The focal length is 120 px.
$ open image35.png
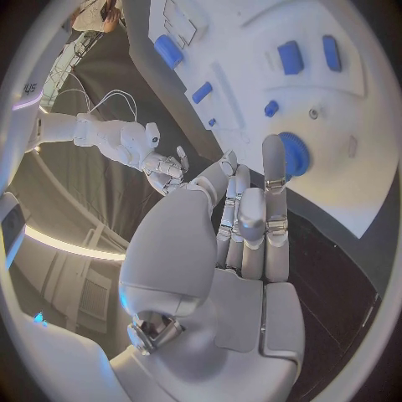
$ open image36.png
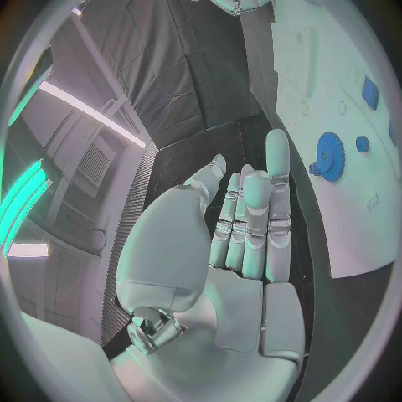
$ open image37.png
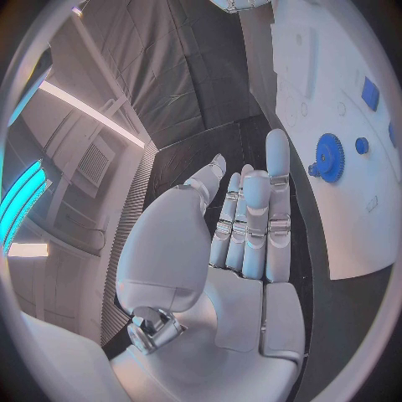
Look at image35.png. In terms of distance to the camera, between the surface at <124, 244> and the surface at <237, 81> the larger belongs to the surface at <124, 244>.
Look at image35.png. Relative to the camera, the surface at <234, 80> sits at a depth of 12.7 cm.
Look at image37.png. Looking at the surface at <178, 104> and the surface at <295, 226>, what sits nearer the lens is the surface at <295, 226>.
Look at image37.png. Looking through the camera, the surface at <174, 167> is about 119.2 cm away.
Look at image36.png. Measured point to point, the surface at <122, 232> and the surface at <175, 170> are 84.2 cm apart.
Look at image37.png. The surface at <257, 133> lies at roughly 90.5 cm from the camera.
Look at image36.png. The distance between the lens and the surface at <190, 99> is 98.8 cm.
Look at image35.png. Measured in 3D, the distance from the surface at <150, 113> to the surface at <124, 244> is 226.0 cm.
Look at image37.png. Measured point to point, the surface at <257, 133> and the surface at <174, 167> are 87.8 cm apart.
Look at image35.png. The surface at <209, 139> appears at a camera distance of 39.4 cm.
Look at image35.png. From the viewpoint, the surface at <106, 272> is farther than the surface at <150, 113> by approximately 76.7 cm.
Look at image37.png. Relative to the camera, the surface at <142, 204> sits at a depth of 116.4 cm.
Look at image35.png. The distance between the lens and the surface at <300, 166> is 12.4 cm.
